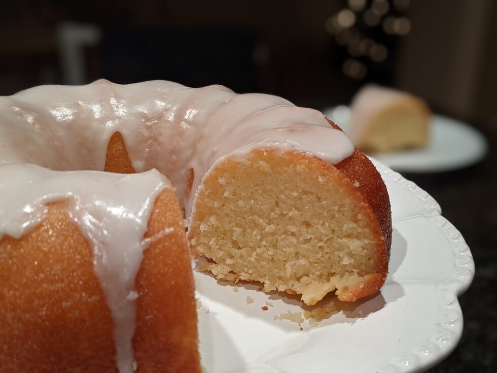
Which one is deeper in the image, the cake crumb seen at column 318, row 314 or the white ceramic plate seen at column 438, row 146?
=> white ceramic plate
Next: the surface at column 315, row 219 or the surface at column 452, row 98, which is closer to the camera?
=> surface at column 315, row 219
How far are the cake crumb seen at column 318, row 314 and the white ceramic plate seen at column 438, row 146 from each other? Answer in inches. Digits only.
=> 18.5
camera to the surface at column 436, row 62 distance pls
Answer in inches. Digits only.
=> 46.5
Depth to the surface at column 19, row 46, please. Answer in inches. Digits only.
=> 41.4
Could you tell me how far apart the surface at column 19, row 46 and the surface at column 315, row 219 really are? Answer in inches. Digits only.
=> 30.3
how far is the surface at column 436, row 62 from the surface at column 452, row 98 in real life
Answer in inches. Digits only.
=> 2.4
